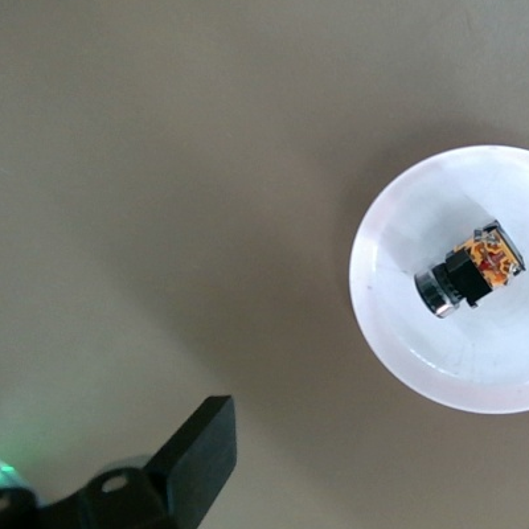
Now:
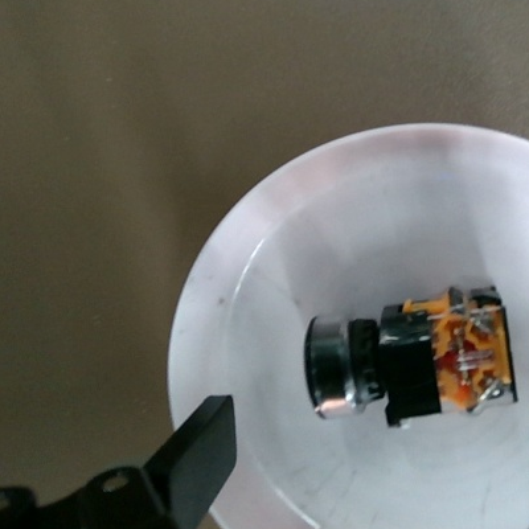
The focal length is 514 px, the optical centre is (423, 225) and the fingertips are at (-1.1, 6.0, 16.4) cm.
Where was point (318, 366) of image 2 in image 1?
[427, 296]
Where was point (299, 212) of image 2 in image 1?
[385, 227]
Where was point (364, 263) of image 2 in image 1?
[428, 237]
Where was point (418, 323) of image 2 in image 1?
[462, 254]
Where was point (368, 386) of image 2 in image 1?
[453, 293]
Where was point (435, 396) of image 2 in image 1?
[485, 283]
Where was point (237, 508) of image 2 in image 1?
[432, 387]
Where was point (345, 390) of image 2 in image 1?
[445, 300]
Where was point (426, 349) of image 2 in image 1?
[471, 264]
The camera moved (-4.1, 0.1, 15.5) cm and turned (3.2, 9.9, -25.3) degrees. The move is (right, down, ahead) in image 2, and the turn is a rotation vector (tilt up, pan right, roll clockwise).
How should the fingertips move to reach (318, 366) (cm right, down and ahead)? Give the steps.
Match in image 1: (427, 296)
Lens distortion: small
Without the rotation = (427, 296) rotated by (-3.2, -9.9, 25.3) degrees = (302, 301)
Shift in y = 301 - 366 = -65 px
Pixels from centre = 301 - 225 = 76 px
Depth = (focal length * move down - pixels from centre * move ahead) / shift = (514 * 0.1 - 76 * 15.5) / (-65) = (51.4 - 1178) / (-65) = -1126.6 / (-65) = 17.3 cm
Right of the camera = (x - centre x) * depth / focal length = (318 - 423) * 17.3 / 514 = -3.5 cm
Down from the camera = (y - centre y) * depth / focal length = (366 - 225) * 17.3 / 514 = 4.7 cm
From the fingertips = (right, down, depth) - fingertips = (-3.5, 4.7, 17.3) - (-1.1, 6.0, 16.4) = (-2.4, -1.3, 0.9) cm
Between the fingers? maybe
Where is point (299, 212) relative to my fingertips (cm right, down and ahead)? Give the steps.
Match in image 1: (385, 227)
Lens distortion: small
Without the rotation = (385, 227) rotated by (-3.2, -9.9, 25.3) degrees = (293, 219)
Shift in y = 219 - 212 = 7 px, too small to triangulate
Depth ~ 18.1 cm
Right of the camera = (x - centre x) * depth / focal length = (299 - 423) * 18.1 / 514 = -4.4 cm
Down from the camera = (y - centre y) * depth / focal length = (212 - 225) * 18.1 / 514 = -0.5 cm
From the fingertips = (right, down, depth) - fingertips = (-4.4, -0.5, 18.1) - (-1.1, 6.0, 16.4) = (-3.3, -6.5, 1.7) cm
Between the fingers? no
